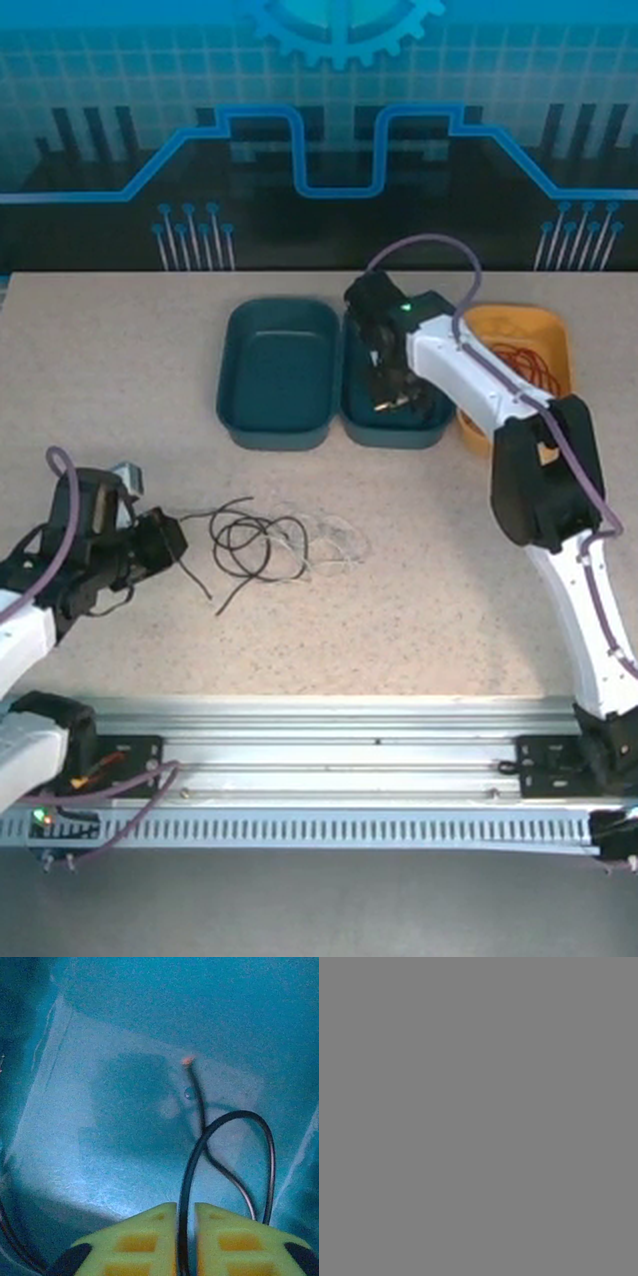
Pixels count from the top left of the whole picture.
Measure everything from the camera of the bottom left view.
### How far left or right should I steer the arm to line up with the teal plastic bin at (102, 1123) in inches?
left 1.4

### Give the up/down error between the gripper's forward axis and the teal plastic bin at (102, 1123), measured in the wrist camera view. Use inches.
up 0.8

